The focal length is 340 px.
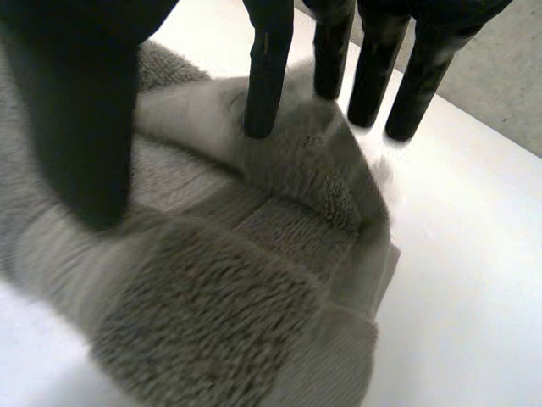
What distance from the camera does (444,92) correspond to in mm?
517

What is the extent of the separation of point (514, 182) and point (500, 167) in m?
0.027

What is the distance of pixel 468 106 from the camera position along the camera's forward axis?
19.92 inches

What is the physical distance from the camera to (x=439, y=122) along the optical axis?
442 millimetres

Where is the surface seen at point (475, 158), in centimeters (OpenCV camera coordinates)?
(25.5, -5.1, 40.6)

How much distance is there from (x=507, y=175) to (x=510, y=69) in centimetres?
16.6

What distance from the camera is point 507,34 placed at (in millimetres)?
446

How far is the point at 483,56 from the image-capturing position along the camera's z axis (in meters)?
0.471

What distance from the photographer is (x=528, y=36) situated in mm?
436

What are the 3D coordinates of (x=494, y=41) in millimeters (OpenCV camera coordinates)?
(314, -220, 458)

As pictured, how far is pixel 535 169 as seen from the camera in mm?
445

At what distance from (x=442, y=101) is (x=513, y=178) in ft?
0.520

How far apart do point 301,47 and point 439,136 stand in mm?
214

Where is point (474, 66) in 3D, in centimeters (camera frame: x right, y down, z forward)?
(30.1, -19.6, 48.2)

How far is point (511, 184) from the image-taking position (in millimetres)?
391

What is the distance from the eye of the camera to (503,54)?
1.503ft
